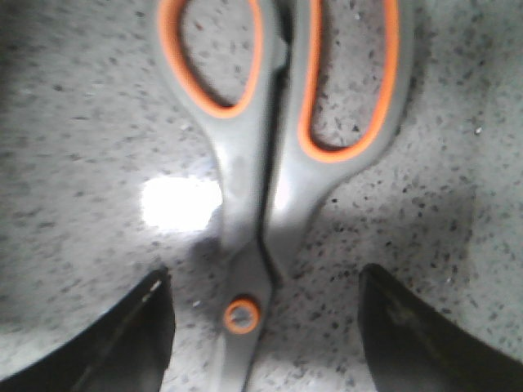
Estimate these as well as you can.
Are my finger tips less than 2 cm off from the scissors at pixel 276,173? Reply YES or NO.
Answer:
NO
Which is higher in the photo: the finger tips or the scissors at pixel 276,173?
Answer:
the scissors at pixel 276,173
